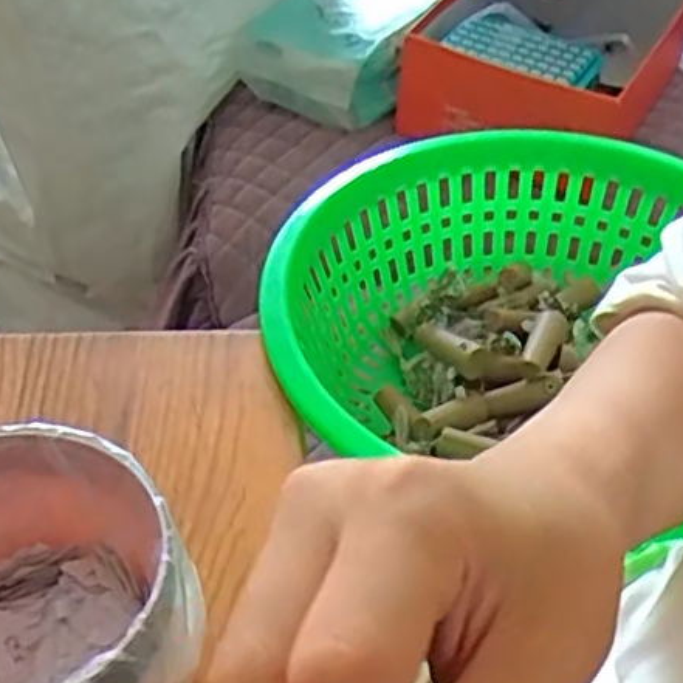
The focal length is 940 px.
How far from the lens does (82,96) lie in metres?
0.791

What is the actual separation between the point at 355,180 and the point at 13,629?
354 mm

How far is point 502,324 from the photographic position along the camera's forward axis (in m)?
0.591

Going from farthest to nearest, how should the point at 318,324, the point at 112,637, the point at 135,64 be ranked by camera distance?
the point at 135,64, the point at 318,324, the point at 112,637

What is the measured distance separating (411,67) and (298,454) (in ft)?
1.432

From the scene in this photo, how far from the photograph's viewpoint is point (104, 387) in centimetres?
48.4

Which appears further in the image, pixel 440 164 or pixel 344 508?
pixel 440 164

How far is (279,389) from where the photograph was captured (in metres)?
0.496

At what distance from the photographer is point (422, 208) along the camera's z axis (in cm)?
64.7

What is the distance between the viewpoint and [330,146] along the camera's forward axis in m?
0.836

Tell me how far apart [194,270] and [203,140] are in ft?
0.535

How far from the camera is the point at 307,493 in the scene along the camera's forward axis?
178mm

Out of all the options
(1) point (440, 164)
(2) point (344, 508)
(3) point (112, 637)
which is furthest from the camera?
(1) point (440, 164)

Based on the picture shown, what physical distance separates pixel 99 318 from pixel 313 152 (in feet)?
1.159

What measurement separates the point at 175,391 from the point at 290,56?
1.479 ft

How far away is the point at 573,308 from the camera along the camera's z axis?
62.0 cm

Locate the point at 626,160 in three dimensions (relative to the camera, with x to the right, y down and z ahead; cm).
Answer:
(19.2, -12.2, 62.6)

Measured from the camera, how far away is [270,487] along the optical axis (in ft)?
1.472

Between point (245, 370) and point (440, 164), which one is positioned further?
point (440, 164)

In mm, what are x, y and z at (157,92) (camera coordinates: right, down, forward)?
(-161, -218, 823)

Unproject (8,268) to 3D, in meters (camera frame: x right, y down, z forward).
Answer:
(-0.357, -0.078, 1.012)

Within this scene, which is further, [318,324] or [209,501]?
[318,324]

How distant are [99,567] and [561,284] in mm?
406
